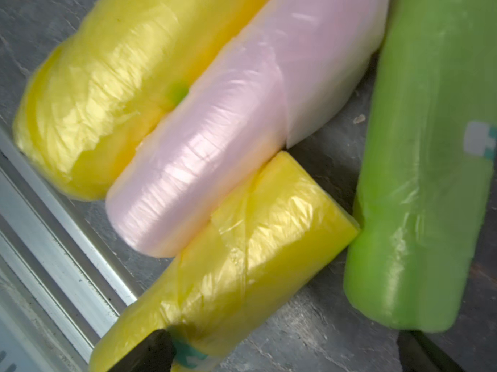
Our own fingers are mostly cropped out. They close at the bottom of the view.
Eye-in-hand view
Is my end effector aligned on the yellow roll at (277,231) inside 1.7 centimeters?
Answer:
no
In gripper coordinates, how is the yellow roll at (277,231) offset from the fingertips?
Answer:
left by 0.3 centimeters, up by 3.9 centimeters, forward by 1.8 centimeters
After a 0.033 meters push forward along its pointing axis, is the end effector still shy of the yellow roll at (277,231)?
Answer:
no
